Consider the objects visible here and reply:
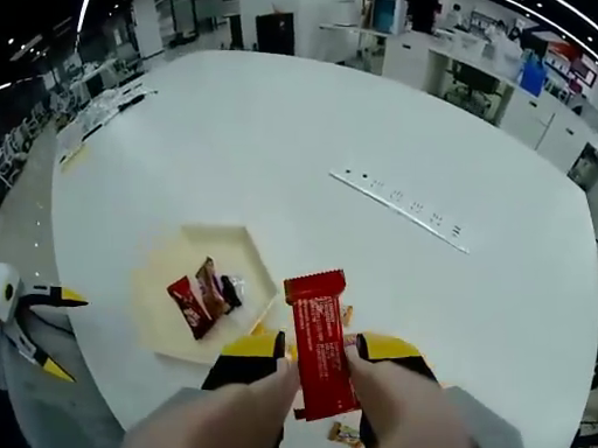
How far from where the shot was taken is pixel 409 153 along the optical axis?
506mm

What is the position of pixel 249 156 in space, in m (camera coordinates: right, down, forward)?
(-0.105, -0.140, 0.509)

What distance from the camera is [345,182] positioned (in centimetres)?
45.1

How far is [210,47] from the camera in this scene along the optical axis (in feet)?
13.067

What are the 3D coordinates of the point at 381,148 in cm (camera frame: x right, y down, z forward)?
(17.7, -16.7, 51.5)

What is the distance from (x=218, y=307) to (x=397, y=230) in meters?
0.288

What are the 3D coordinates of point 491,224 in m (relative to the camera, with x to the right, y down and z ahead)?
(0.364, -0.002, 0.379)

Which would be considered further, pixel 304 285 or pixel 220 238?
pixel 220 238

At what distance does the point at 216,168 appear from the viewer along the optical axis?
0.492 m

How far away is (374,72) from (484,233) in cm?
266.5

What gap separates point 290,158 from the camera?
499 mm

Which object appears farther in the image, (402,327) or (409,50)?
(409,50)

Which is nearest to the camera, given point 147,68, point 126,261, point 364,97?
point 126,261

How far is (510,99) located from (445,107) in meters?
1.468

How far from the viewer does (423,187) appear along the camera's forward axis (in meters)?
0.439

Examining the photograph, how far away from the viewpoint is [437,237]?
0.370 m

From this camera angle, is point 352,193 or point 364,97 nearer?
point 352,193

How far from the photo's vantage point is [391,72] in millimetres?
1890

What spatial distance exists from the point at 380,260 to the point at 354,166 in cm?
21.2

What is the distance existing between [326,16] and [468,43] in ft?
4.866

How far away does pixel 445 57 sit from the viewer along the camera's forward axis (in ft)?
6.226

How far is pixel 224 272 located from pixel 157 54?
630.2cm

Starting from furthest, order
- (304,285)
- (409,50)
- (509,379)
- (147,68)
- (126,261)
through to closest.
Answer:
(147,68), (409,50), (126,261), (509,379), (304,285)
